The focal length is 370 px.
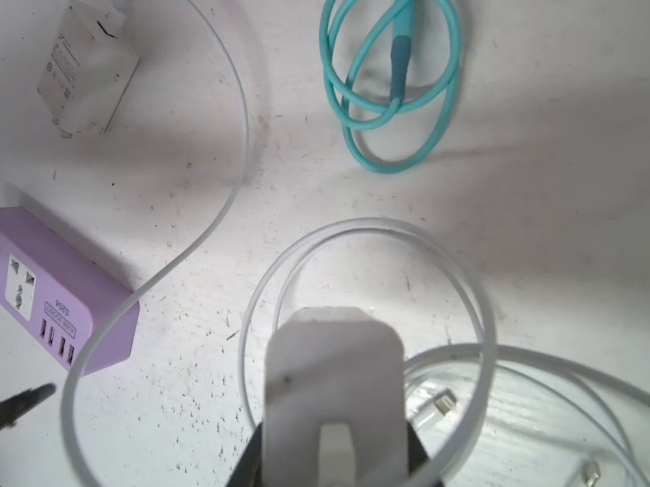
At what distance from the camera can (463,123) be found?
146 mm

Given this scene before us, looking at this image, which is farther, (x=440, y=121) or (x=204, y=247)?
(x=204, y=247)

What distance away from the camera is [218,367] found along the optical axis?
0.224 meters

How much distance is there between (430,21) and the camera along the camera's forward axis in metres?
0.147

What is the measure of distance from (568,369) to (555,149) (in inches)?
3.08

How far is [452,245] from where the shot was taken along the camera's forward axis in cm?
15.4

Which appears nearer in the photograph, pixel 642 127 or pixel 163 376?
pixel 642 127

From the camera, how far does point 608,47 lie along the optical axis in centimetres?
12.2

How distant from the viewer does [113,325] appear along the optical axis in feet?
0.800

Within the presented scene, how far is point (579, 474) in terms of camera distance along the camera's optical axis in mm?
142

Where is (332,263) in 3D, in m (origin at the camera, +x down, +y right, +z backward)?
(0.009, 0.004, -0.181)

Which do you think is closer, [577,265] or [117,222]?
[577,265]

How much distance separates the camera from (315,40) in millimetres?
172

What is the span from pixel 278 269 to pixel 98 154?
159 millimetres

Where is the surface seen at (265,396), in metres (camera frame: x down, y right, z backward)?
(0.028, -0.012, -0.075)

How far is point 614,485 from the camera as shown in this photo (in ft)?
0.451

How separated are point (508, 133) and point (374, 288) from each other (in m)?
0.083

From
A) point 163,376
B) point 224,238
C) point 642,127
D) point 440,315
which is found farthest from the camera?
point 163,376

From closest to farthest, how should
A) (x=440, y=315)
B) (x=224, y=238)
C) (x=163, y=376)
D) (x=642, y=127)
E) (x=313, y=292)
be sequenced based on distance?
(x=642, y=127)
(x=440, y=315)
(x=313, y=292)
(x=224, y=238)
(x=163, y=376)

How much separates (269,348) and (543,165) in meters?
0.121

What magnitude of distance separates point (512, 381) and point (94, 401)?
0.952ft

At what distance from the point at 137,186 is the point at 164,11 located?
10.0 centimetres

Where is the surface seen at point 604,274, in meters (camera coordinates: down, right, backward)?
(0.010, 0.101, -0.131)
